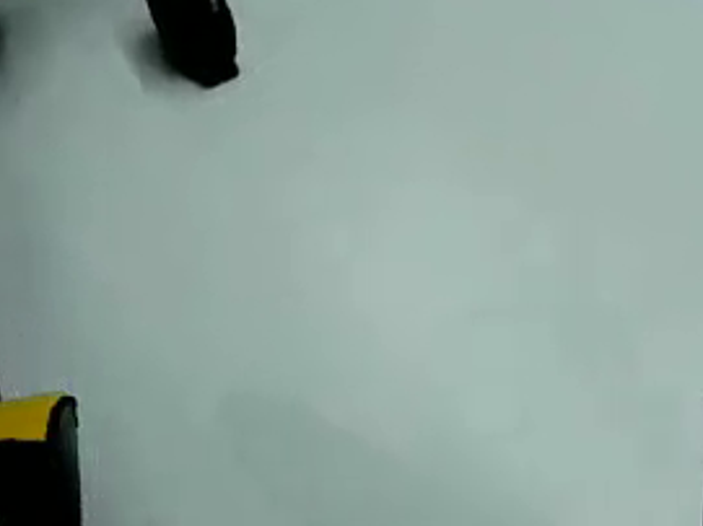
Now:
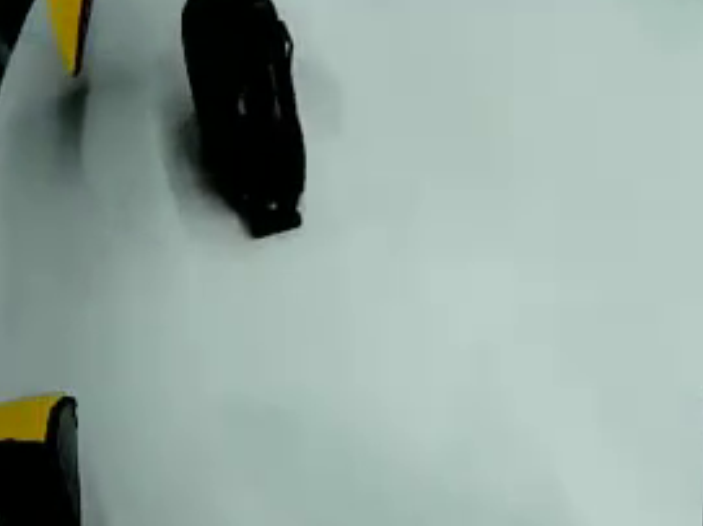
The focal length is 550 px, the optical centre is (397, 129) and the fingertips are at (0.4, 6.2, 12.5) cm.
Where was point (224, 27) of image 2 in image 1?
out of view
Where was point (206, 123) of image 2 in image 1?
[162, 20]
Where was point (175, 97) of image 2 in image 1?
[128, 22]
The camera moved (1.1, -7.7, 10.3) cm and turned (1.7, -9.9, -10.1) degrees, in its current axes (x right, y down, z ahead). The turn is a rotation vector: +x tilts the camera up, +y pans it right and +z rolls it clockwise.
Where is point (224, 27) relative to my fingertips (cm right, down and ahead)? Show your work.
Same point in image 1: out of view, so can't triangulate
Depth by eye ~ 24.0 cm
Right of the camera ~ -7.9 cm
Down from the camera ~ -4.7 cm
From the fingertips = (right, down, depth) - fingertips = (-7.9, -4.7, 24.0) - (0.4, 6.2, 12.5) = (-8.3, -10.9, 11.5) cm
Between the fingers? no
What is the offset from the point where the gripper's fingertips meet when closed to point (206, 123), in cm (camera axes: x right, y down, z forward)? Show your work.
Same point in image 1: (162, 20)
Lens distortion: too large to triangulate
Depth by eye ~ 25.5 cm
Right of the camera ~ -9.2 cm
Down from the camera ~ -0.3 cm
From the fingertips = (right, down, depth) - fingertips = (-9.2, -0.3, 25.5) - (0.4, 6.2, 12.5) = (-9.6, -6.5, 13.0) cm
Between the fingers? no
